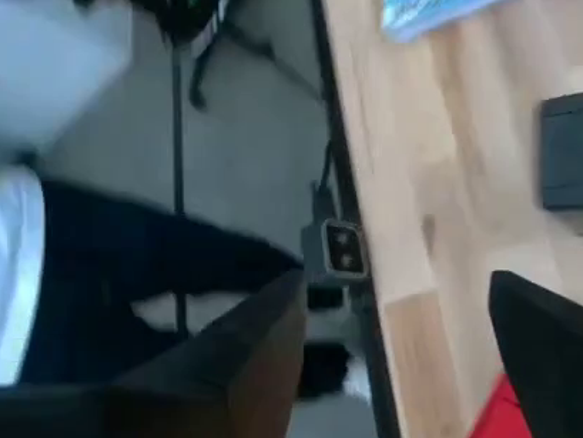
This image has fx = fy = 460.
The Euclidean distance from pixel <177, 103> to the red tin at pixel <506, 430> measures 2.31 metres.
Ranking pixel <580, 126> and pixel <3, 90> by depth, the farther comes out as pixel <3, 90>.
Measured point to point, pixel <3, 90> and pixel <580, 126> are 3.15 metres apart.
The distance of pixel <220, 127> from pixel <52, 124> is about 1.57 metres.
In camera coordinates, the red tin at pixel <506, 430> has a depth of 0.20 metres.
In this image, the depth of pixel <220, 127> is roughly 2.01 metres.
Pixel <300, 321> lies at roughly 0.10 metres from the camera.
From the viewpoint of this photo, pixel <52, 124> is 3.04 metres away.
